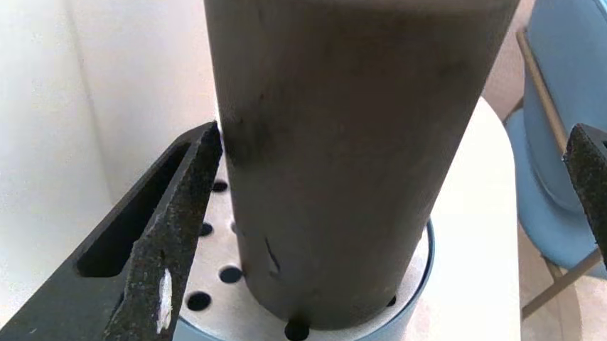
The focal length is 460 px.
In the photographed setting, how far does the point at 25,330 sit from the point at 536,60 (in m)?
0.929

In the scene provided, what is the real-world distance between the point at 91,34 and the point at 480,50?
4.27 inches

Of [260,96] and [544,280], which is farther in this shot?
[544,280]

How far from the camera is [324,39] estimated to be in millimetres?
89

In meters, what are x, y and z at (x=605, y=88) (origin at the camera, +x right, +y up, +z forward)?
(0.403, 0.110, 0.569)

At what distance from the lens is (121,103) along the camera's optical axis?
0.519 feet

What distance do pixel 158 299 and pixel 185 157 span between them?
0.124 ft

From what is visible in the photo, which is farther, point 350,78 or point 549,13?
point 549,13

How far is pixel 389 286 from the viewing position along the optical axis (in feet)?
0.533

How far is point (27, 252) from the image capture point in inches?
6.74

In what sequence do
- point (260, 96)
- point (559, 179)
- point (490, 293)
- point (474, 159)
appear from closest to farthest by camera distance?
point (260, 96), point (490, 293), point (474, 159), point (559, 179)

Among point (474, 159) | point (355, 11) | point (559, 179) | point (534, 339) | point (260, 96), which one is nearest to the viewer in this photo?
point (355, 11)

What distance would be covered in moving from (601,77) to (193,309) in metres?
0.626

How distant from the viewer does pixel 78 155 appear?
157 millimetres

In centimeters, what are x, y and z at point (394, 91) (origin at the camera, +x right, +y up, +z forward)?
(1.9, 1.7, 9.6)

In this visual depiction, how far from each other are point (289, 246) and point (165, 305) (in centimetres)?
4.6

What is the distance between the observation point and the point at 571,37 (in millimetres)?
661

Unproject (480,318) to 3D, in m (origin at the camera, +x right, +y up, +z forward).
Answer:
(0.092, -0.077, 0.232)

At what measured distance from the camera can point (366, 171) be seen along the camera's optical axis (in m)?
0.112

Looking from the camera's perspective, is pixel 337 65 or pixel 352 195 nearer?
pixel 337 65

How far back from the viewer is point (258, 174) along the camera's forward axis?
0.410ft

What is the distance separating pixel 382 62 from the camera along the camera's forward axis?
9.1 cm

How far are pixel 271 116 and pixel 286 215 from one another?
3.2 centimetres
